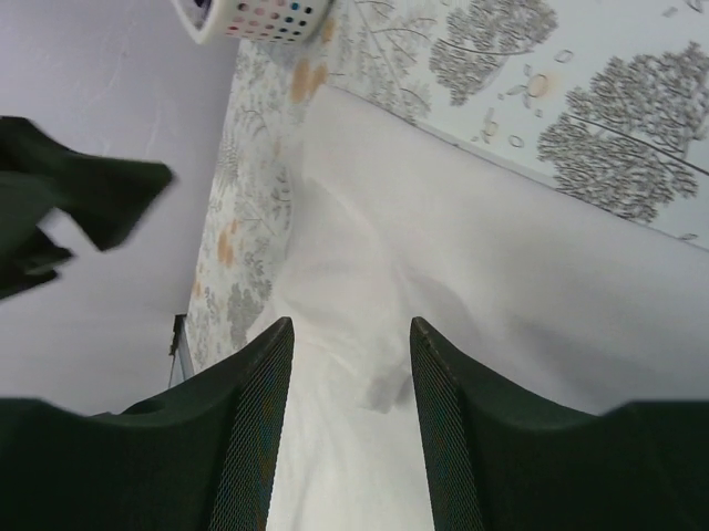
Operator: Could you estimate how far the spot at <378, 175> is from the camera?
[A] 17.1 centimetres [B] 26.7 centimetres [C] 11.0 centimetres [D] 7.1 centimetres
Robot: [B]
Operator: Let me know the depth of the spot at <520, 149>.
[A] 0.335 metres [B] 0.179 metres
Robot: [B]
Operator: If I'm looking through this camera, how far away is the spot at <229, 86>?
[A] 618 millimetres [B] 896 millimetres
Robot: [A]
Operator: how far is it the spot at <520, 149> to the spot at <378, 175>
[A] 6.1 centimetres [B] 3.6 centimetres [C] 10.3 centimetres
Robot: [C]
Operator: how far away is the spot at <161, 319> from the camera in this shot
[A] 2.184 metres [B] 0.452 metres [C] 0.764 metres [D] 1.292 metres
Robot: [C]
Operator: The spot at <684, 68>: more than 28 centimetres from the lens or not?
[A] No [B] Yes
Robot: [A]
